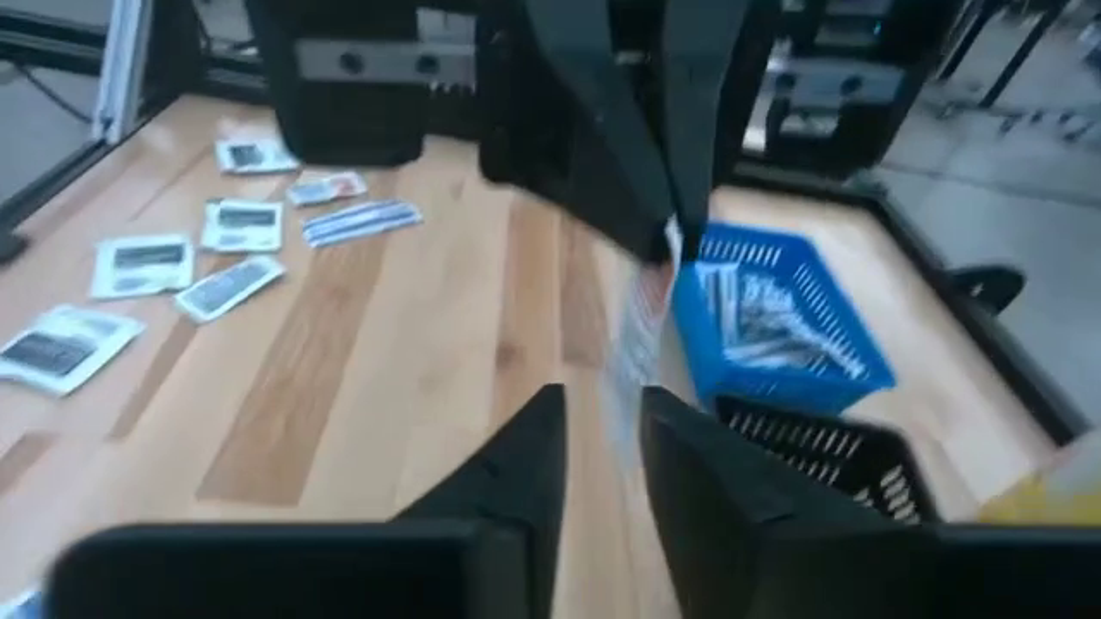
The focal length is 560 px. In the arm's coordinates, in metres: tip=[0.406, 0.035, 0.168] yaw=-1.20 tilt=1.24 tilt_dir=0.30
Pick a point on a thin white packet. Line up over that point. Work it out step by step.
Thin white packet: pixel (143, 263)
Where the gripper would land: below the picture
Offset right in the picture ≈ -0.246 m
Offset up in the picture ≈ 0.222 m
Picture right, in the arm's axes = (cos(yaw), sin(yaw)) = (cos(-1.20), sin(-1.20)) = (0.362, -0.932)
Picture up, in the arm's axes = (-sin(yaw), cos(yaw)) = (0.932, 0.362)
Move = offset right * picture right + offset up * picture up = -0.246 * (0.362, -0.932) + 0.222 * (0.932, 0.362) = (0.118, 0.310) m
New position = tip + move = (0.406, 0.035) + (0.118, 0.310) = (0.524, 0.345) m
Distance to move = sqrt(0.118^2 + 0.310^2) = 0.332 m
Lined up to begin with (within 0.02 m)? 0.332 >= 0.02, so no
